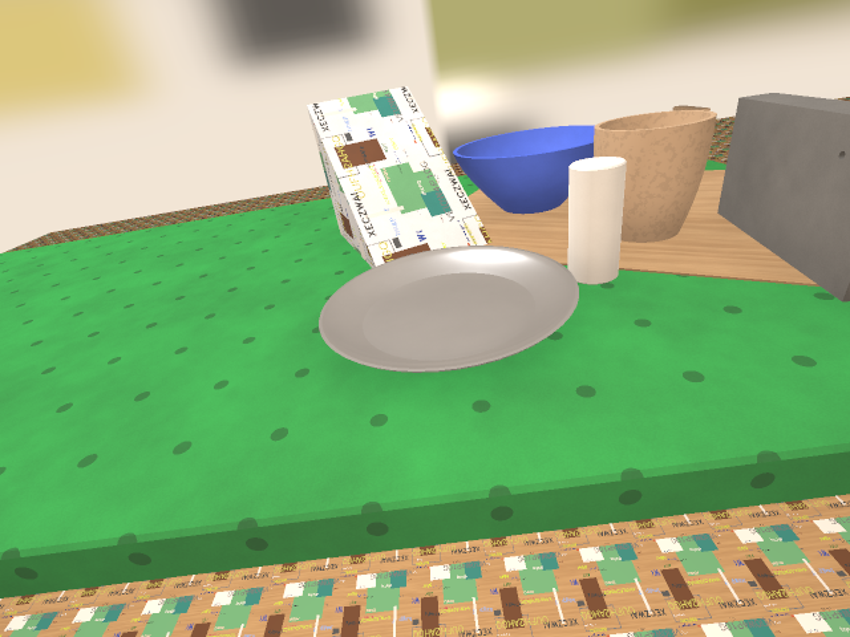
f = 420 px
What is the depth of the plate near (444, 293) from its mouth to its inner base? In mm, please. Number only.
12
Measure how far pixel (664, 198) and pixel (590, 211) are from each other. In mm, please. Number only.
81
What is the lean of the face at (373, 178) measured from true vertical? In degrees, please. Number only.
49
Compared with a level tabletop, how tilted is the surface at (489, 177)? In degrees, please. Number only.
58
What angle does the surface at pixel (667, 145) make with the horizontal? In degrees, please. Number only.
88
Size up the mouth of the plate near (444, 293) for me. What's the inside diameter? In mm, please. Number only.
156
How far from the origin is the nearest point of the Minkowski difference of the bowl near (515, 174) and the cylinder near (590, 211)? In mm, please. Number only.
90
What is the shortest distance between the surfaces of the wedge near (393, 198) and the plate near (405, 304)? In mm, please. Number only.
16
